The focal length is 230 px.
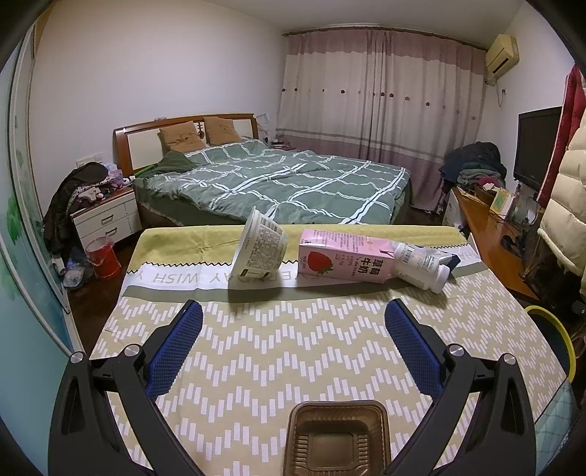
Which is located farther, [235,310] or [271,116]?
[271,116]

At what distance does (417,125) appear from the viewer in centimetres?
226.3

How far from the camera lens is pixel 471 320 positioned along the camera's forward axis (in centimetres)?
21.2

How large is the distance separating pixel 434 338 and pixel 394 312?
28 mm

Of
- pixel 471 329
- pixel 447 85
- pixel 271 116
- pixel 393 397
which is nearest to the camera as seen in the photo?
pixel 393 397

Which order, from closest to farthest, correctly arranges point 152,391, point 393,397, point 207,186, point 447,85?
point 152,391 < point 393,397 < point 207,186 < point 447,85

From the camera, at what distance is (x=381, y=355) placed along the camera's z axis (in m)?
0.189

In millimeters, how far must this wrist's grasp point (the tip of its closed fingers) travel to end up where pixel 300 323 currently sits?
110

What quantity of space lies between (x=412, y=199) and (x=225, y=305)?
2.291 metres

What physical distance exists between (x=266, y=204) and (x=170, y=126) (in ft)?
5.457

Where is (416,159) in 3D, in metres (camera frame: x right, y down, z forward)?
(1.603, -1.042, 2.416)

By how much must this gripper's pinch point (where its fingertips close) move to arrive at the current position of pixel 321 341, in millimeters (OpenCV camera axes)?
(30, 65, 76)

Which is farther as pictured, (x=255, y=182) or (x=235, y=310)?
(x=255, y=182)

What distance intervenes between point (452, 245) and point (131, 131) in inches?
92.02

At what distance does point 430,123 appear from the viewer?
7.061 ft

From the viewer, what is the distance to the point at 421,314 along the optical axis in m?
0.232

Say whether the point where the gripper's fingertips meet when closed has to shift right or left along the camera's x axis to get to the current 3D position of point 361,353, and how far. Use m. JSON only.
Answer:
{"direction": "right", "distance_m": 0.070}

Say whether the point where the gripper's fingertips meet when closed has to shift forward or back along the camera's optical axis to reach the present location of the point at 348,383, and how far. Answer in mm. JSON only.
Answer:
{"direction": "forward", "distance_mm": 35}

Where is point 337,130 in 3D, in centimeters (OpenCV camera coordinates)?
(66.2, -156.5, 285.8)

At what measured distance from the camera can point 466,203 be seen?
1.285 meters

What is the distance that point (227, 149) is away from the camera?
2.105 m

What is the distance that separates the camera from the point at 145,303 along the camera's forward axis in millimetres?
227

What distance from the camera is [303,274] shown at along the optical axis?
299 millimetres

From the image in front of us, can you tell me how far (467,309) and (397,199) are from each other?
1.176 meters

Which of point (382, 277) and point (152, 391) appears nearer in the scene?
point (152, 391)

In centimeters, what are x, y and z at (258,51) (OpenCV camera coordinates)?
(-45.6, -268.3, 232.5)

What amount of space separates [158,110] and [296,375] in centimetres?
247.1
